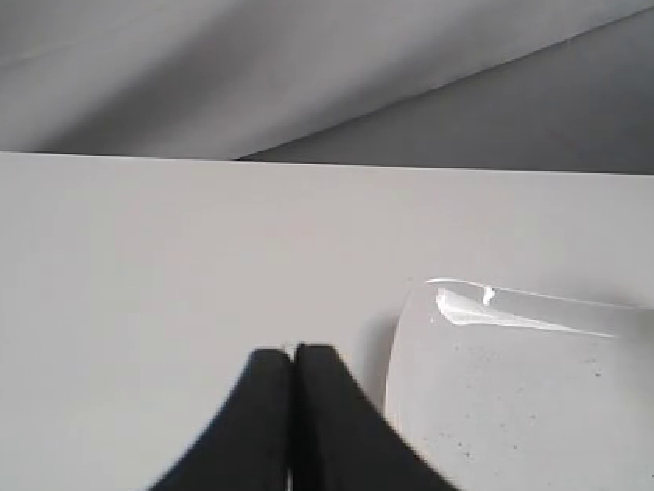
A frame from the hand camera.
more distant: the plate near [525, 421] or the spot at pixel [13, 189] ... spot at pixel [13, 189]
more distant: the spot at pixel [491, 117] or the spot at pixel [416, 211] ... spot at pixel [491, 117]
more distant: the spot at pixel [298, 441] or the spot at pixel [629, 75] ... spot at pixel [629, 75]
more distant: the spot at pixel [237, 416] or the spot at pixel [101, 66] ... spot at pixel [101, 66]
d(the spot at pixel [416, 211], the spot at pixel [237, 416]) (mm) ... 449
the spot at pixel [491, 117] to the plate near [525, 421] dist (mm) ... 426
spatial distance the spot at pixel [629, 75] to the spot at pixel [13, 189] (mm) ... 567
